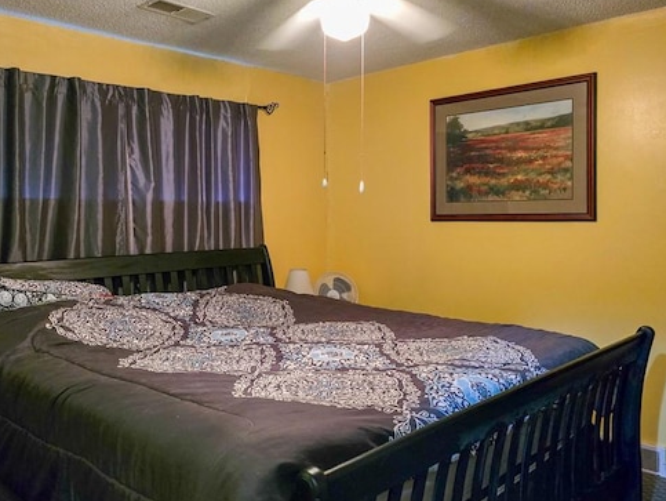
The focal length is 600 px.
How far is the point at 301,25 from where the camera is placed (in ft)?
10.3

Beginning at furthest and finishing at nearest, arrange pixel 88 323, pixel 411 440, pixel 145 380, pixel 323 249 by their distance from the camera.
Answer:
pixel 323 249 > pixel 88 323 > pixel 145 380 > pixel 411 440

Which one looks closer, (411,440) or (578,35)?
(411,440)

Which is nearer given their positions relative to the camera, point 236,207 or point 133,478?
point 133,478

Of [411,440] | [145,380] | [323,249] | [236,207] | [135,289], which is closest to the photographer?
[411,440]

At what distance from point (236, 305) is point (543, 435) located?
1556 mm

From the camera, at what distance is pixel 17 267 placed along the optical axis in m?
2.78

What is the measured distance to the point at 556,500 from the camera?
201cm

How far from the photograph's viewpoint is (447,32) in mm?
3335

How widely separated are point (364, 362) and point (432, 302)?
200 centimetres

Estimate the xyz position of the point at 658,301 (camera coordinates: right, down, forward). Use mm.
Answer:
(1632, 258, 3113)

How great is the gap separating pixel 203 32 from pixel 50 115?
92 cm

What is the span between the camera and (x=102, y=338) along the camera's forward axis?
2.31 m

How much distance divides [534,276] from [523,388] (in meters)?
1.97

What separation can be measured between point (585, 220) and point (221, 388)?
2389 millimetres

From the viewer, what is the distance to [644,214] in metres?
3.13

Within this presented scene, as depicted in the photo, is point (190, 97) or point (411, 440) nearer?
point (411, 440)

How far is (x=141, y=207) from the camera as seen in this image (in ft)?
10.9

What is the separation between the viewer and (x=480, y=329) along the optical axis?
2.60 metres

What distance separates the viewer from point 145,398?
1.66m

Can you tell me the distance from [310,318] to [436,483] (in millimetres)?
1472

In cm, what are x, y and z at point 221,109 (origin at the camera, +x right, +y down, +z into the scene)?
(-70, -87, 372)

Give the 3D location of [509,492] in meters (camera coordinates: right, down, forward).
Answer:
(0.51, 0.71, 1.78)
